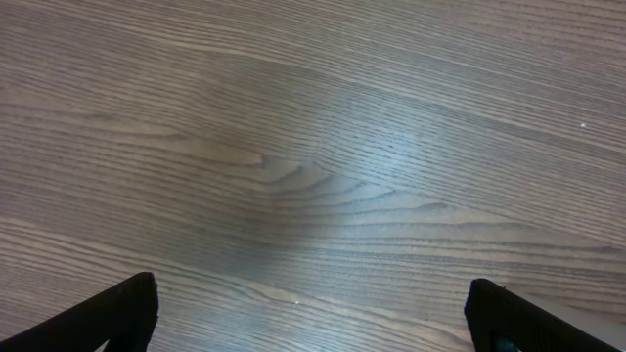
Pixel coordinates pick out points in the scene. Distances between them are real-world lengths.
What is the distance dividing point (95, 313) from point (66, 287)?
12.49 inches

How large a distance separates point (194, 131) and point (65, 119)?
0.122m

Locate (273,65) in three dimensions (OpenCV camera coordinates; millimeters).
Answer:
(-39, -106, 300)

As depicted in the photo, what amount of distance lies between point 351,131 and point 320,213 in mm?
85

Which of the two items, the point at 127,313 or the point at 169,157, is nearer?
the point at 127,313

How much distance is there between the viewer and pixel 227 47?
298mm

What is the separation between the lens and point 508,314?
0.075 metres

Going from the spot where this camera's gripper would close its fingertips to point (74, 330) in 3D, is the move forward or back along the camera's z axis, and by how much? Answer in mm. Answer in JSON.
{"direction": "back", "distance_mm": 32}

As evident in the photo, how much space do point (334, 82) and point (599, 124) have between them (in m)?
0.268

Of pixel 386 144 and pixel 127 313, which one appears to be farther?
pixel 386 144

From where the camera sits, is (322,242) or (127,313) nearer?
(127,313)

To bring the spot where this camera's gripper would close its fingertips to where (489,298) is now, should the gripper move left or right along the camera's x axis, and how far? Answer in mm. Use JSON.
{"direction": "right", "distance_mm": 47}

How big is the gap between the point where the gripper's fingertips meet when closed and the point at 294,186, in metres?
0.215

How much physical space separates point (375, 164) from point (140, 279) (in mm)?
249

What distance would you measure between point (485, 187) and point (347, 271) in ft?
0.525

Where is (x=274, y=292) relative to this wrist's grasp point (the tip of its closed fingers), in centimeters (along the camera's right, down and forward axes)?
(-3.9, 8.0, 21.8)

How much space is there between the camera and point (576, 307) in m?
0.324

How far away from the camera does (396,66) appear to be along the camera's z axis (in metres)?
0.304

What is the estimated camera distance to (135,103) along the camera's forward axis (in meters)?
0.298

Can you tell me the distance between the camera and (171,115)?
0.300m

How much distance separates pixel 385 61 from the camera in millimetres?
303

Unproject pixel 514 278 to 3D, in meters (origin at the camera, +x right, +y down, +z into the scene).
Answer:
(0.202, 0.102, 0.320)

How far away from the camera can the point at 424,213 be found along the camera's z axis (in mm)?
313

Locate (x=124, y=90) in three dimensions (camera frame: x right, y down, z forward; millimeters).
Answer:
(-179, -82, 297)

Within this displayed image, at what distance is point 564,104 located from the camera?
12.24 inches
